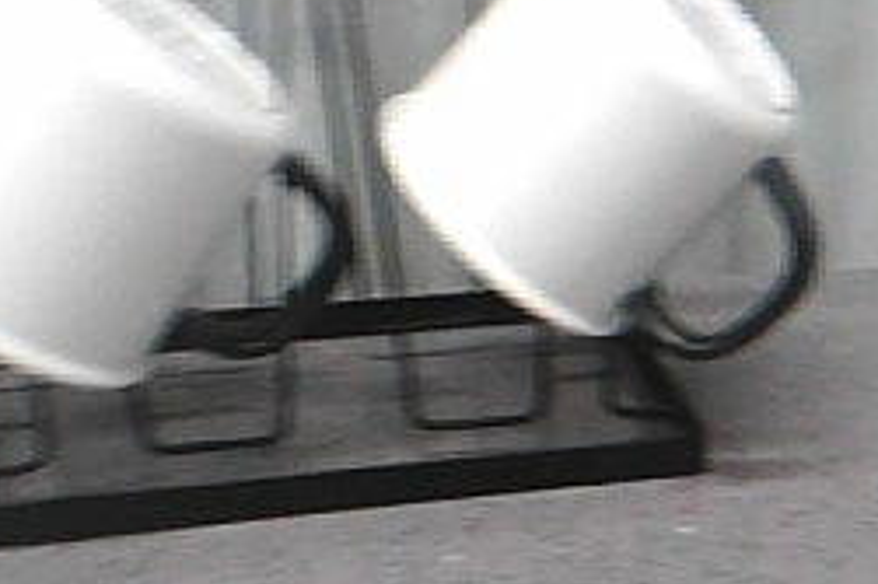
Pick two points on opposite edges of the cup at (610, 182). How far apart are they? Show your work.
Real size ≈ 11.1 cm
Edge pixels: (500, 293), (760, 33)
Size in the image = √((760 − 500)² + (293 − 33)²) = 368 px
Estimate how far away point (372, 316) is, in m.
0.62
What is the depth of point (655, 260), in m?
0.50
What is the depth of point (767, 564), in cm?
50.7
